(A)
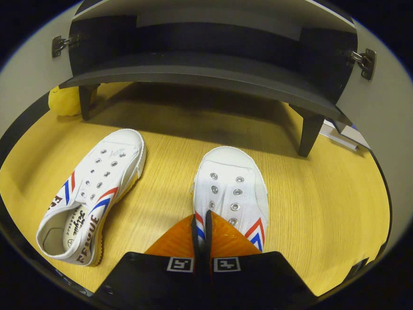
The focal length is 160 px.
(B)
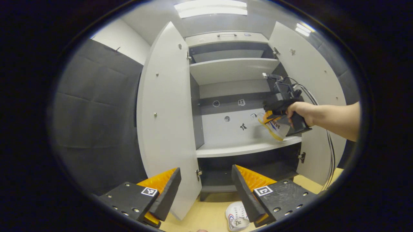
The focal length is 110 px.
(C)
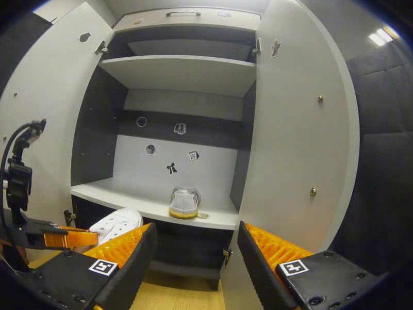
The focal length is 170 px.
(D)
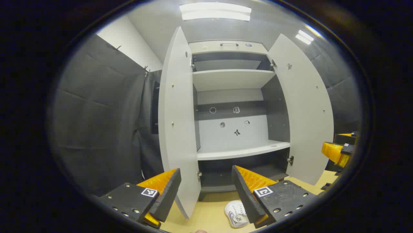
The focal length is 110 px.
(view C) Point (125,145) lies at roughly 613 millimeters from the camera.
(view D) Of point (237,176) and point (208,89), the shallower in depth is point (237,176).
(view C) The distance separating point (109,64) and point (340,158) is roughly 592 millimeters.
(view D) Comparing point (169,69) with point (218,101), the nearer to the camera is point (169,69).
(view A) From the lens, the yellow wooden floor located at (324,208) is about 166 millimeters away.
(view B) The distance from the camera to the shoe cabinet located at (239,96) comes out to 619 millimeters.
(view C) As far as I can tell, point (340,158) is 92 millimeters from the camera.
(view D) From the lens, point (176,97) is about 253 millimeters away.
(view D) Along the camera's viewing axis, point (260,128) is 662 millimeters out.
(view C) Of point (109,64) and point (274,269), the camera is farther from point (109,64).
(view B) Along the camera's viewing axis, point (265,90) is 599 millimeters out.
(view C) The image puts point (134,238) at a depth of 105 millimeters.
